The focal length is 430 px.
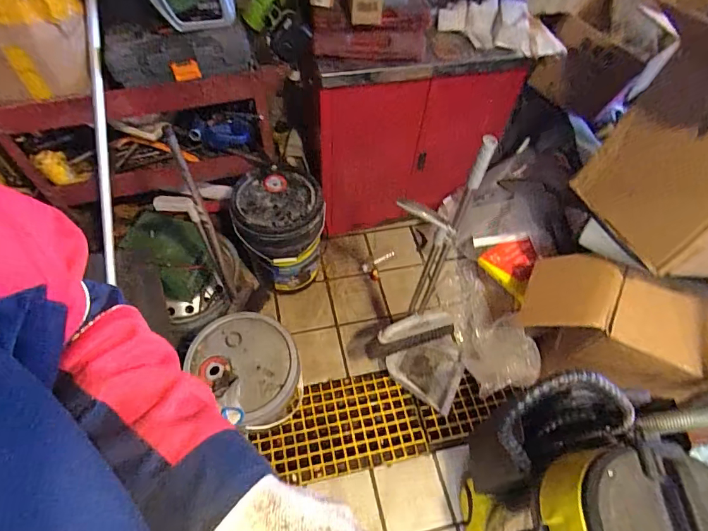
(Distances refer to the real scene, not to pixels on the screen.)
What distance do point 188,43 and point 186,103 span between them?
0.164 metres

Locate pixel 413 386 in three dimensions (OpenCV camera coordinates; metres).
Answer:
(0.212, 0.434, 1.530)

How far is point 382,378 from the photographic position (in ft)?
5.084

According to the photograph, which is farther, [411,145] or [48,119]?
[411,145]

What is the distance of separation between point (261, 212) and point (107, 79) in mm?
567

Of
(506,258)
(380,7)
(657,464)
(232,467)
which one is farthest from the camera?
(506,258)

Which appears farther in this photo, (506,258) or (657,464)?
(506,258)

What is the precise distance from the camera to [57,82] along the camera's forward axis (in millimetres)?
1155

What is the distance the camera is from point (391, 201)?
5.723 feet

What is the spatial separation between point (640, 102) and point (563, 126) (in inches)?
34.31

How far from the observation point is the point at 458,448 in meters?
1.423

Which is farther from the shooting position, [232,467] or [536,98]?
[536,98]

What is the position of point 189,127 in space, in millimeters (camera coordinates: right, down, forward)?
(-535, -449, 1387)

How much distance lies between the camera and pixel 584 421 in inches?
39.19

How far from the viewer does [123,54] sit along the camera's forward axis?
1178mm

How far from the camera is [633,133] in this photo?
1.049 metres

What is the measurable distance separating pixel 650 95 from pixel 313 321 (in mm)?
1262

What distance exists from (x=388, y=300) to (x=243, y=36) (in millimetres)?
1108

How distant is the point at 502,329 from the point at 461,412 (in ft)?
1.059

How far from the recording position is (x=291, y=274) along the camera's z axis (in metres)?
1.608

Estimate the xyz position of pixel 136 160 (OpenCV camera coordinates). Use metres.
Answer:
(-0.818, -0.395, 1.603)

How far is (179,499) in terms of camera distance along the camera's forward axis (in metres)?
0.286

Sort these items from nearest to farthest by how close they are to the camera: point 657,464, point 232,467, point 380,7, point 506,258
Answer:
point 232,467 → point 657,464 → point 380,7 → point 506,258
